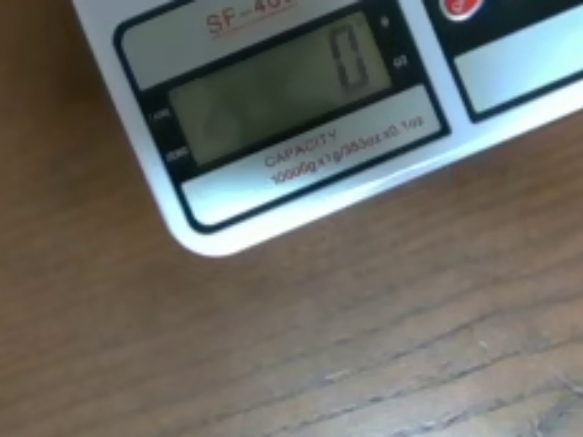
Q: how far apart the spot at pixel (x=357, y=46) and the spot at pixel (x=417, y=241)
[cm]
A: about 5.3 cm
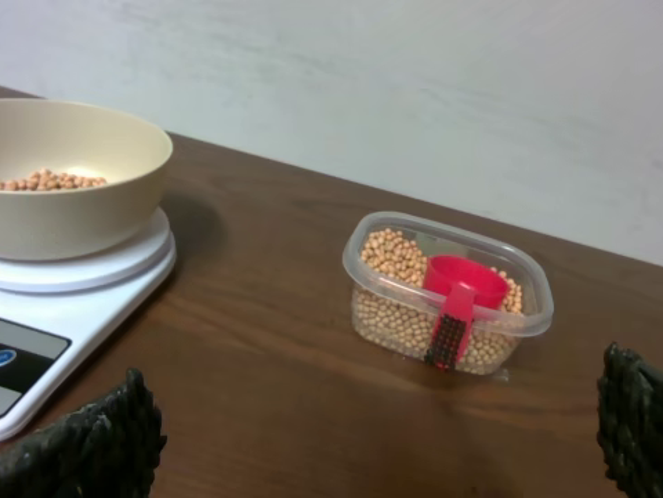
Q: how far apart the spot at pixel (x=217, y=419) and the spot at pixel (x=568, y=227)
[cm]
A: about 50.2 cm
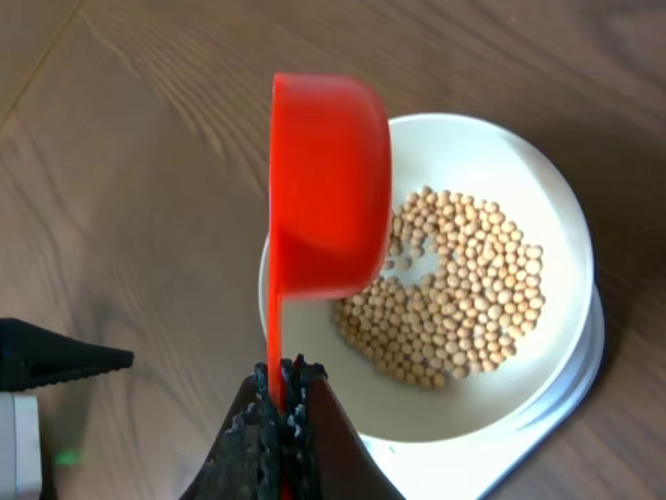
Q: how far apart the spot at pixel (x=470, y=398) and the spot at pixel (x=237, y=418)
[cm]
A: about 20.9 cm
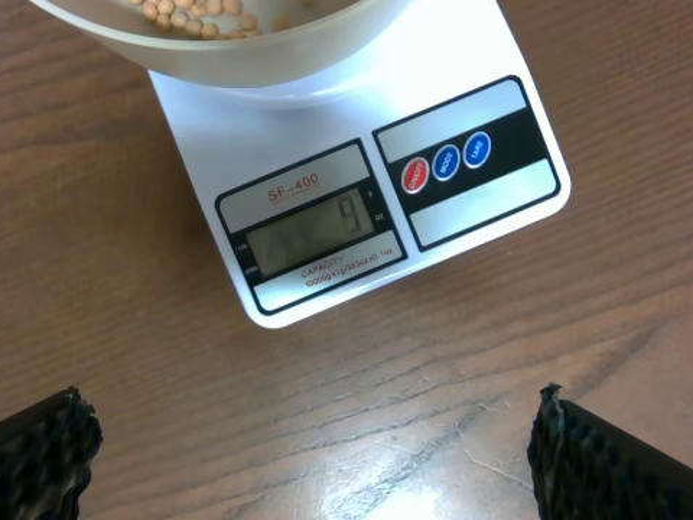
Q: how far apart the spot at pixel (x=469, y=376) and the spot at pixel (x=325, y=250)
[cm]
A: about 8.6 cm
